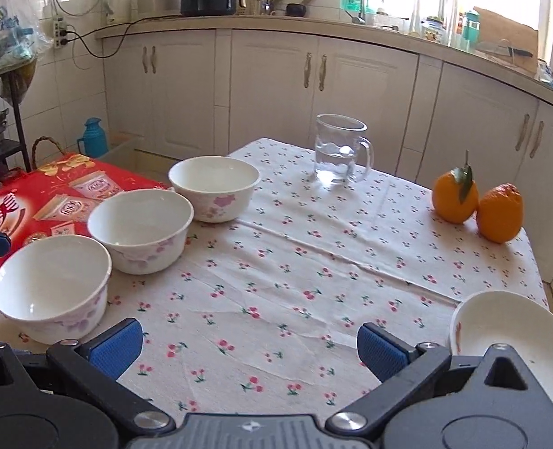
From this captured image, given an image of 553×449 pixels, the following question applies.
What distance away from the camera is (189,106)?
1498 millimetres

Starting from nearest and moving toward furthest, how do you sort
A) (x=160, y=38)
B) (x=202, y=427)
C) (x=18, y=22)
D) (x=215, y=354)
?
(x=202, y=427) → (x=215, y=354) → (x=18, y=22) → (x=160, y=38)

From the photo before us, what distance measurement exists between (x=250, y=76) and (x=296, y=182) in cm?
95.7

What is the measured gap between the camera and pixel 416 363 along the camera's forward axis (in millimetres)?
80

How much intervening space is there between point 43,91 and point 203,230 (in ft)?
5.144

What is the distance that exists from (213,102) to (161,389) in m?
1.410

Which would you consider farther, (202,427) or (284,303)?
(284,303)

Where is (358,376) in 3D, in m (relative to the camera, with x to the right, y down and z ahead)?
(0.068, 0.122, 0.245)

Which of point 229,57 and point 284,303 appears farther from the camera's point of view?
point 229,57

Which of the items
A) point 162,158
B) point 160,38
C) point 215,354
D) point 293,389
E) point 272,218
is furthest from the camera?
point 162,158

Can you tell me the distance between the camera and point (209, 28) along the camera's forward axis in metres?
1.248

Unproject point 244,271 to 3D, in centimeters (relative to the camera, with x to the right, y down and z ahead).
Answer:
(-3.3, 4.9, 34.1)

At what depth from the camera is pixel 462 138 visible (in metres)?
1.051

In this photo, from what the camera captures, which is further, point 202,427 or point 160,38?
point 160,38

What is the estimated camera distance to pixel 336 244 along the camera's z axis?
1.303ft

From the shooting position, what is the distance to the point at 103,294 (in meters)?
0.232

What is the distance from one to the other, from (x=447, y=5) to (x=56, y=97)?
6.599ft

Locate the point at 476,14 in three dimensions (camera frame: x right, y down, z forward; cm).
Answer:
(79.7, -83.4, 94.3)

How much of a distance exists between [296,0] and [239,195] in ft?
5.215

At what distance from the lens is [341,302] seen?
0.316 metres

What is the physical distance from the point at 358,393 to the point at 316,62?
119.3cm

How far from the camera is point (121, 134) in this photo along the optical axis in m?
1.755

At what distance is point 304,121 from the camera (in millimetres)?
1302
